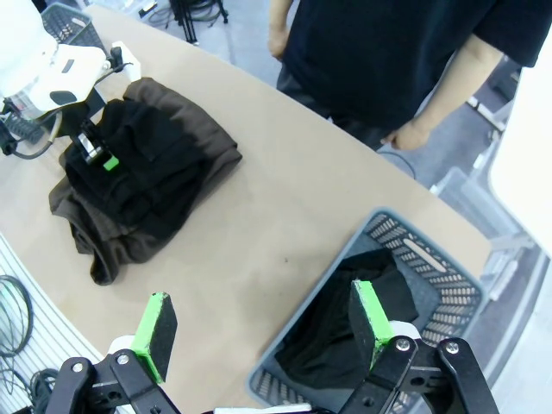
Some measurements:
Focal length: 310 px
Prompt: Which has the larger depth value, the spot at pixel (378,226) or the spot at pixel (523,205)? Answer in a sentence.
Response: Comparing how far the spot at pixel (378,226) and the spot at pixel (523,205) are from the camera, the farther is the spot at pixel (523,205).

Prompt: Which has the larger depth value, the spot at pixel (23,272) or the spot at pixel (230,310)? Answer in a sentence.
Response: Comparing how far the spot at pixel (23,272) and the spot at pixel (230,310) are from the camera, the farther is the spot at pixel (23,272).

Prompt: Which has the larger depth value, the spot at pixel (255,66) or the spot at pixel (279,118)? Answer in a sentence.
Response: Comparing how far the spot at pixel (255,66) and the spot at pixel (279,118) are from the camera, the farther is the spot at pixel (255,66).

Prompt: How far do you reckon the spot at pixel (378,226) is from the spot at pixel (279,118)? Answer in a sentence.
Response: Between the spot at pixel (378,226) and the spot at pixel (279,118), the distance is 26.7 cm.

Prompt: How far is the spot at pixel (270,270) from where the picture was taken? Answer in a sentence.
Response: The range from the camera to the spot at pixel (270,270) is 50.7 cm.

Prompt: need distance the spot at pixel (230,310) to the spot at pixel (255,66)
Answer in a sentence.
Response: The actual distance between the spot at pixel (230,310) and the spot at pixel (255,66) is close to 145.7 cm.

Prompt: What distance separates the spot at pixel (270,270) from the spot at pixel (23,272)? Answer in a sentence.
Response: Measured point to point, the spot at pixel (270,270) and the spot at pixel (23,272) are 67.8 cm apart.

